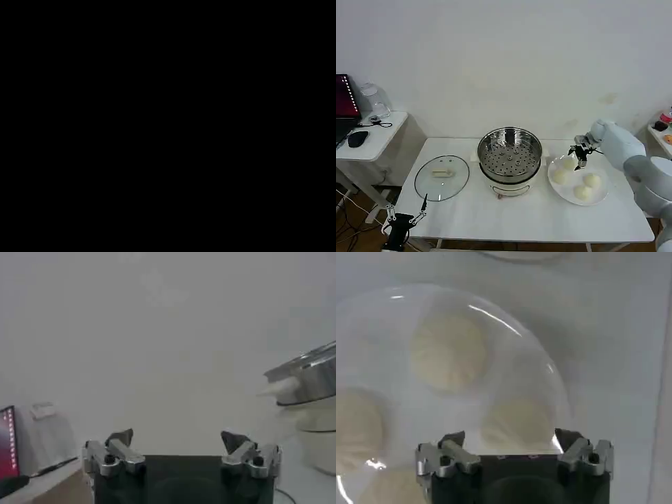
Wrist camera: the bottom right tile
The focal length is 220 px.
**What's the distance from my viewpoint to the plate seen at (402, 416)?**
0.237 meters

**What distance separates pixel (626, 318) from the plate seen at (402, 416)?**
0.311 meters

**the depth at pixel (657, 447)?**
0.300 meters

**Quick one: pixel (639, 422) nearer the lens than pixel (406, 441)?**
Nope

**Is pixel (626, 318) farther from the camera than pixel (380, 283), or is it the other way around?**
Pixel (626, 318)

